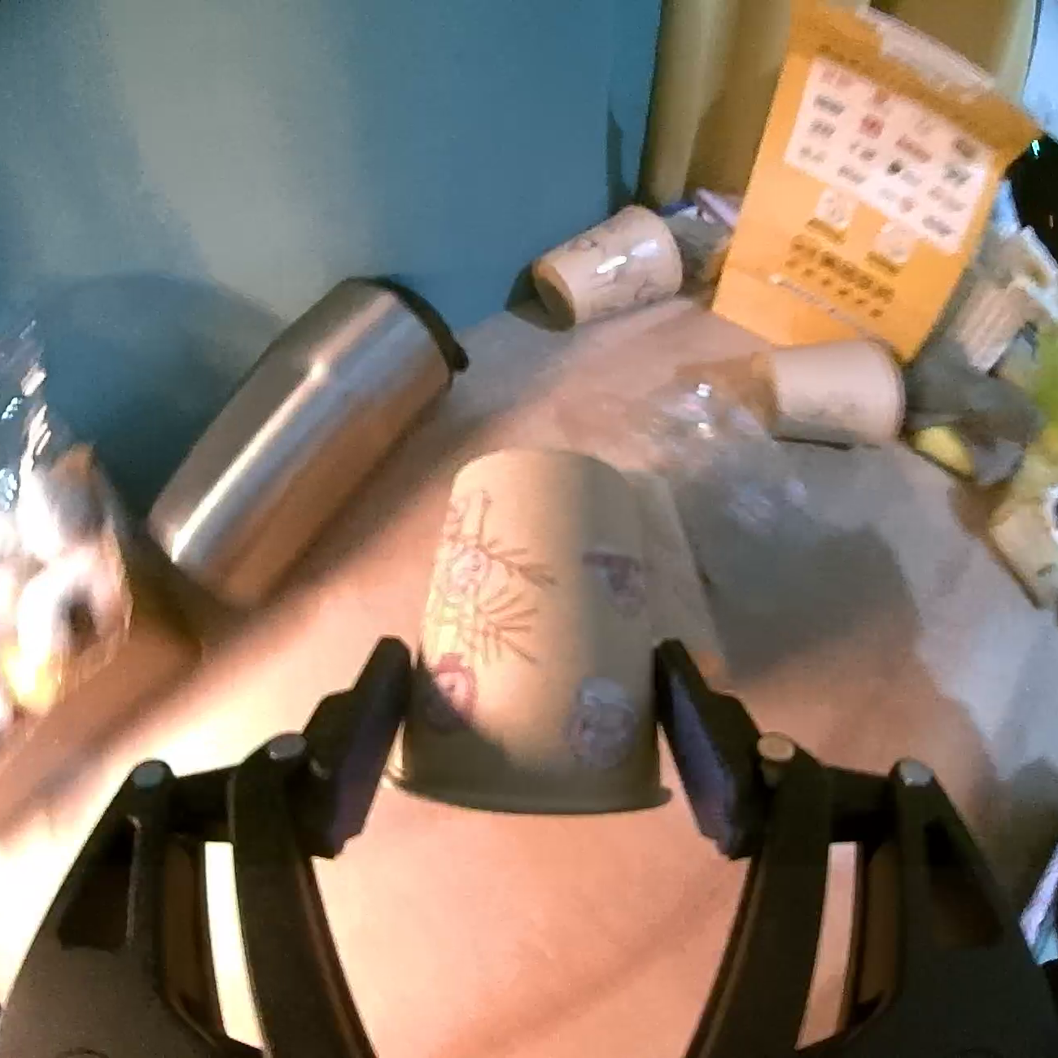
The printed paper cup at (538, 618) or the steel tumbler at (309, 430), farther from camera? the steel tumbler
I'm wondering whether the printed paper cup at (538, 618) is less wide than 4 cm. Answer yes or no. no
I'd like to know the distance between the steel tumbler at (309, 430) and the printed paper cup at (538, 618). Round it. 15 cm
